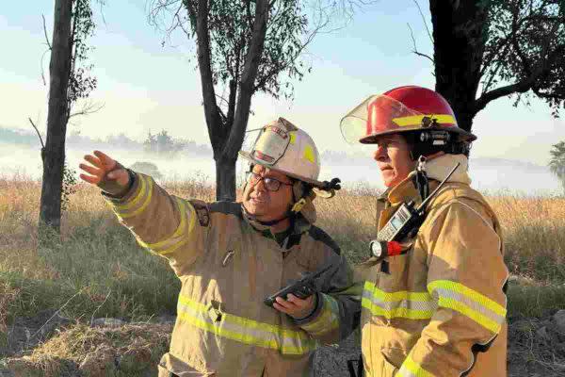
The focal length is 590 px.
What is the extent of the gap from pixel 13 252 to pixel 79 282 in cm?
196

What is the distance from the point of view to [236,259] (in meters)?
2.76

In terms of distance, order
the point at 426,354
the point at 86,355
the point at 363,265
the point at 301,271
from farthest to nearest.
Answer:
the point at 86,355
the point at 301,271
the point at 363,265
the point at 426,354

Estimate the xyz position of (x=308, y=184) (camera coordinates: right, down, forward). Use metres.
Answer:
(0.14, -0.02, 3.12)

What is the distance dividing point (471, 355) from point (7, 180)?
16621 millimetres

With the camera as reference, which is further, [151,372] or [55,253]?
[55,253]

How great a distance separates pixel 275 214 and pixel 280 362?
2.35ft

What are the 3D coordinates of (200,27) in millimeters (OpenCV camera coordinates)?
(-1239, -2415, 8828)

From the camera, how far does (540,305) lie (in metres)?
6.27

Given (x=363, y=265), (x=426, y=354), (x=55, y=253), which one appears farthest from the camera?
(x=55, y=253)

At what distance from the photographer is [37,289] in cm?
594

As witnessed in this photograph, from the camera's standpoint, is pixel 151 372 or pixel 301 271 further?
pixel 151 372

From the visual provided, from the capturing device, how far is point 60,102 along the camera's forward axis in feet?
31.7

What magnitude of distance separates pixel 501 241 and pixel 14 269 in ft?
18.8

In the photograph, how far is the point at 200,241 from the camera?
2.76 meters

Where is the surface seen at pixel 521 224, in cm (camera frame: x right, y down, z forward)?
(403, 61, 991)

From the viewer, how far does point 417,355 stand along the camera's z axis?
191cm

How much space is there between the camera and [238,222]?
287cm

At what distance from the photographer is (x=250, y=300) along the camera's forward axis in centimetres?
271

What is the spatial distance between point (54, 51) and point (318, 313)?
834 centimetres

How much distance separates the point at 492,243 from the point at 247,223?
1.29 m

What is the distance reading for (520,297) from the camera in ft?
21.1

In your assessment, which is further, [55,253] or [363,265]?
[55,253]
